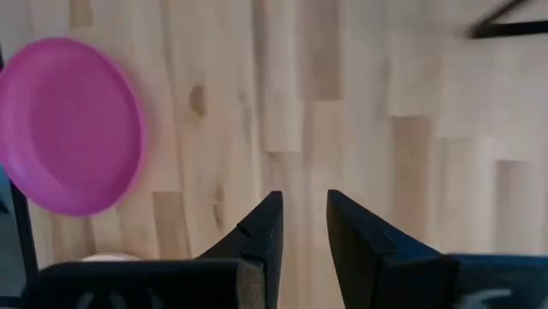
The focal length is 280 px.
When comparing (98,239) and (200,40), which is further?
(98,239)

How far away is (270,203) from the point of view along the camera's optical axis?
0.091 metres

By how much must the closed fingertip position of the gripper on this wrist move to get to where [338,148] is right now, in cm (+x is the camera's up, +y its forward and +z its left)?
(2.5, 16.9, -4.9)

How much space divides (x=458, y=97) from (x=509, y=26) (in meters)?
0.069

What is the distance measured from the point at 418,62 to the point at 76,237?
0.442 m

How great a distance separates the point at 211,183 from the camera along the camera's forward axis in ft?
1.010

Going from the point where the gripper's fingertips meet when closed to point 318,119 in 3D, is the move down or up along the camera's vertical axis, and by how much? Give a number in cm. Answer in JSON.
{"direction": "up", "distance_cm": 5.4}

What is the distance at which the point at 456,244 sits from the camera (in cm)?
27.0

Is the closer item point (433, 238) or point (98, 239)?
point (433, 238)

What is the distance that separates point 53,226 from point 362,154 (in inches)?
15.51

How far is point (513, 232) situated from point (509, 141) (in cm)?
8.6

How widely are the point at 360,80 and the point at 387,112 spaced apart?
40mm

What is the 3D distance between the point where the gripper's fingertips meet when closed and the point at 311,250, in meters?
0.208

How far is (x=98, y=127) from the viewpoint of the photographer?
0.320 metres

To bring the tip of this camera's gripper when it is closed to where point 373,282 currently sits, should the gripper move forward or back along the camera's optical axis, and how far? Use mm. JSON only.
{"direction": "back", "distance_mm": 45}

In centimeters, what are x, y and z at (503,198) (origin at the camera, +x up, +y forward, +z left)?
(-4.1, 25.6, -20.9)

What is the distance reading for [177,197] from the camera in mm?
318

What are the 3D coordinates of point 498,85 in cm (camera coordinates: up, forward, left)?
(6.2, 24.5, -19.5)

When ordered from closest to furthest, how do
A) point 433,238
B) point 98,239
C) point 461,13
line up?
point 461,13
point 433,238
point 98,239

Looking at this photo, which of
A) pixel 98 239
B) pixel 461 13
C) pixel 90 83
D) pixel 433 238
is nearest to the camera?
pixel 461 13

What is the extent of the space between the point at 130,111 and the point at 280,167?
180mm

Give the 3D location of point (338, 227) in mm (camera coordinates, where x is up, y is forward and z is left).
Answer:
(-23, 87, -19)

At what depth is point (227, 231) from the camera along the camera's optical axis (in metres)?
0.313

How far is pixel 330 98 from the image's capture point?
0.896ft

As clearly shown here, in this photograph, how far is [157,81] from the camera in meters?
0.303

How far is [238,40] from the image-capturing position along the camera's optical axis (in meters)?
0.281

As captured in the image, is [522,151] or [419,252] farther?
[522,151]
